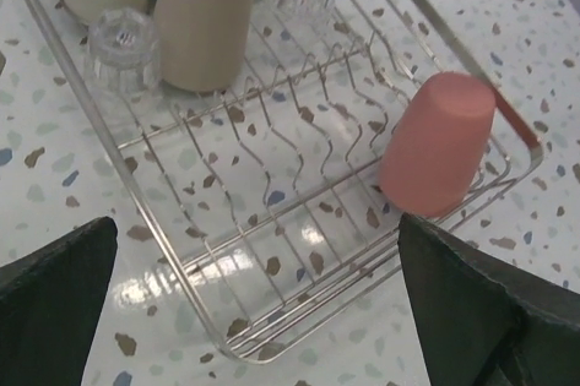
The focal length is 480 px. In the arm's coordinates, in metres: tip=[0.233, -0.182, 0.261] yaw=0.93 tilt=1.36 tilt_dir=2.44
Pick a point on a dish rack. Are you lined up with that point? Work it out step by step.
Dish rack: pixel (250, 178)
Spot straight below the gripper: (179, 331)
Gap right in the image ≈ 0.049 m
Gap up in the image ≈ 0.131 m
Image right, in the arm's axes = (cos(yaw), sin(yaw)) = (cos(0.93), sin(0.93)) = (0.598, 0.802)
Image up, in the arm's axes = (-sin(yaw), cos(yaw)) = (-0.802, 0.598)
Move = gap right * image right + gap up * image up = 0.049 * (0.598, 0.802) + 0.131 * (-0.802, 0.598) = (-0.076, 0.118) m
New position = tip + move = (0.233, -0.182) + (-0.076, 0.118) = (0.157, -0.064) m
Length of the move = sqrt((-0.076)^2 + 0.118^2) = 0.140 m
Lined up (within 0.02 m)? 0.140 >= 0.02, so no
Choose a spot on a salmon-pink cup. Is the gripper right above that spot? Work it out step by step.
Salmon-pink cup: pixel (437, 147)
Spot straight below the gripper: (179, 331)
Gap right in the image ≈ 0.164 m
Gap up in the image ≈ 0.120 m
Image right, in the arm's axes = (cos(yaw), sin(yaw)) = (cos(0.93), sin(0.93)) = (0.598, 0.802)
Image up, in the arm's axes = (-sin(yaw), cos(yaw)) = (-0.802, 0.598)
Move = gap right * image right + gap up * image up = 0.164 * (0.598, 0.802) + 0.120 * (-0.802, 0.598) = (0.002, 0.203) m
New position = tip + move = (0.233, -0.182) + (0.002, 0.203) = (0.235, 0.021) m
Length of the move = sqrt(0.002^2 + 0.203^2) = 0.203 m
Lined up (within 0.02 m)? 0.203 >= 0.02, so no
